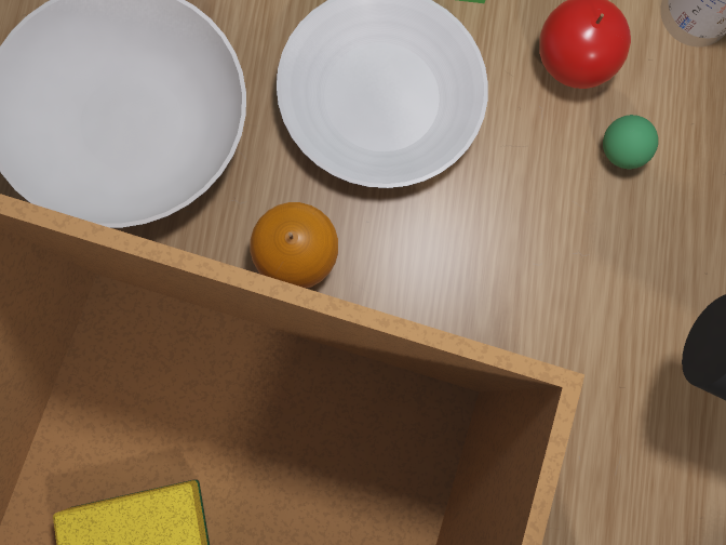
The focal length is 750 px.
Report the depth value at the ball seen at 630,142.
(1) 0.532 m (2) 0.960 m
(1)

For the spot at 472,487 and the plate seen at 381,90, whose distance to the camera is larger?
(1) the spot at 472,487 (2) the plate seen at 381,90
(2)

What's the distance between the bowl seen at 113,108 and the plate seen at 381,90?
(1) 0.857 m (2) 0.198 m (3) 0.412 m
(2)

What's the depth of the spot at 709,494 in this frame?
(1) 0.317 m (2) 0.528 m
(2)

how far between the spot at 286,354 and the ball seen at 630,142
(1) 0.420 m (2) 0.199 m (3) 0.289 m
(3)

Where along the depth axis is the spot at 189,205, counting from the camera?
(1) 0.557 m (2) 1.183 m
(1)

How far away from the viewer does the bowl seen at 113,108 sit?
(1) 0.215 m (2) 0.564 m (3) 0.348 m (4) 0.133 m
(2)

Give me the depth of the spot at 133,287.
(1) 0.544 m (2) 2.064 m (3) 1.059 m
(1)

